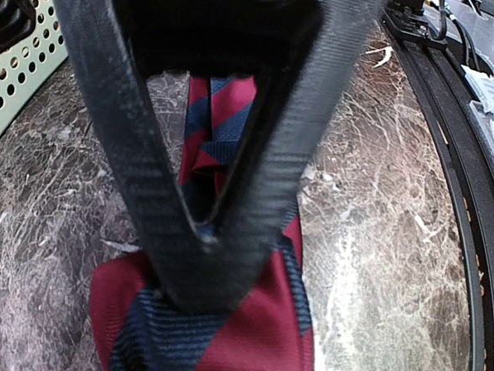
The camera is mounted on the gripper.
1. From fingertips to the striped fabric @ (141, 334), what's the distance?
53 mm.
